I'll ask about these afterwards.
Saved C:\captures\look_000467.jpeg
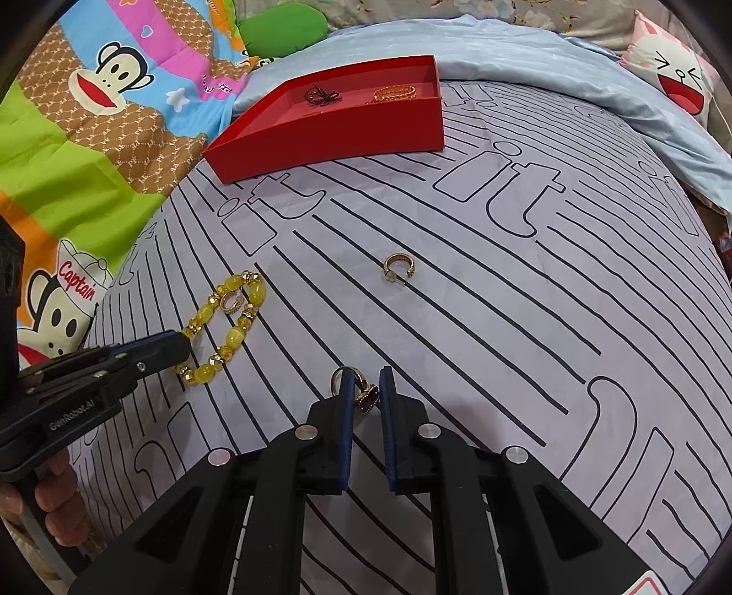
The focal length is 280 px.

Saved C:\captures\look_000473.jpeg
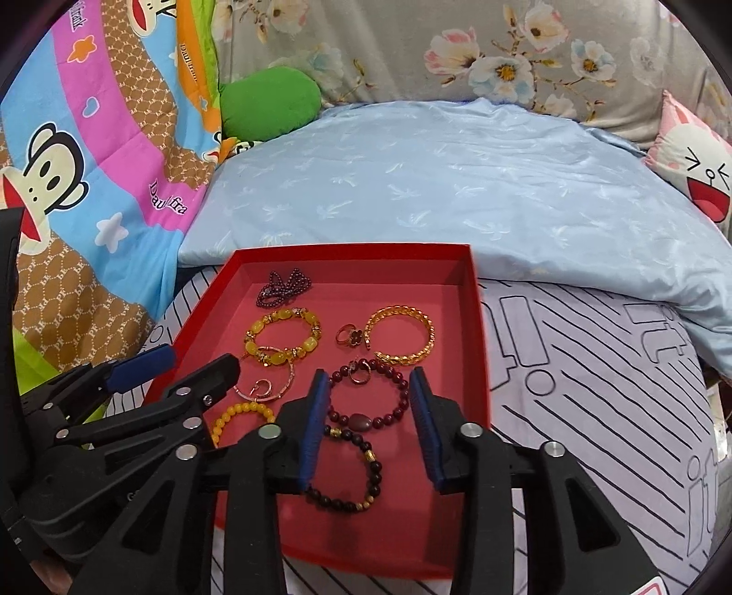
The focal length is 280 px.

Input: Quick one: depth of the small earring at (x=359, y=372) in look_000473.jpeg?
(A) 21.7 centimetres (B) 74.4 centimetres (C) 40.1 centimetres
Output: (A)
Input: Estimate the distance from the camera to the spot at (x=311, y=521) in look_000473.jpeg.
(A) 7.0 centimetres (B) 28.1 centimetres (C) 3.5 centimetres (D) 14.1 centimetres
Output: (D)
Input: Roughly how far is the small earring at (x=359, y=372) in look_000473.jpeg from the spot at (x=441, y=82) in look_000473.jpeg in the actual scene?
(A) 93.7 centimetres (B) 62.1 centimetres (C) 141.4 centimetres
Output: (A)
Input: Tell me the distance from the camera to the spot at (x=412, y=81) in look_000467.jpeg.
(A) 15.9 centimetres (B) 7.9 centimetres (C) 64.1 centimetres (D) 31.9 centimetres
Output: (D)
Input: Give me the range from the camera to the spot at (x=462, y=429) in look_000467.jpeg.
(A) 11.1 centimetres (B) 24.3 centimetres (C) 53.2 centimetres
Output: (A)
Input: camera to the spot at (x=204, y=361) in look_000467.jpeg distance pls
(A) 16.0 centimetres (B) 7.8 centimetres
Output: (A)
